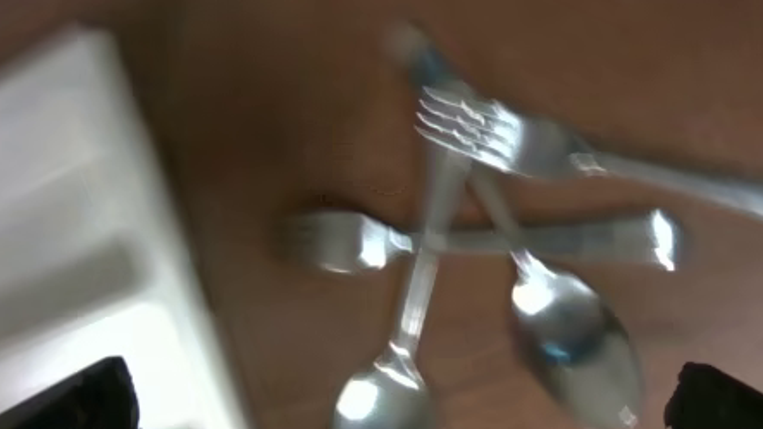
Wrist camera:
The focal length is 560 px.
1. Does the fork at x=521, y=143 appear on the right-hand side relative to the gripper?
Yep
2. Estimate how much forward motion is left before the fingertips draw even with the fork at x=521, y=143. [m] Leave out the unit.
0.153
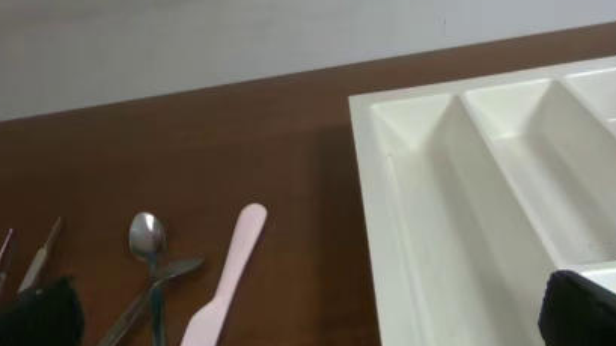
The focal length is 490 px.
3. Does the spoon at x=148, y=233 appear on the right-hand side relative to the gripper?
Nope
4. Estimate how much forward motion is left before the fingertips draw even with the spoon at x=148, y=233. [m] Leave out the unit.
0.225
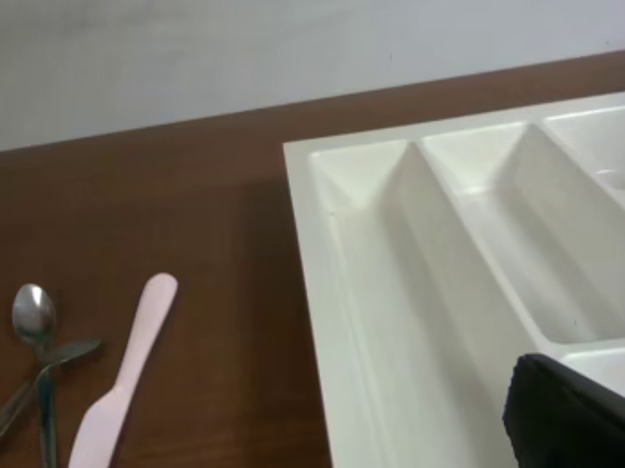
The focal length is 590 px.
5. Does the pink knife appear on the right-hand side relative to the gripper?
Nope
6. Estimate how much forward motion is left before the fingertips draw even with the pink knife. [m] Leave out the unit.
0.143
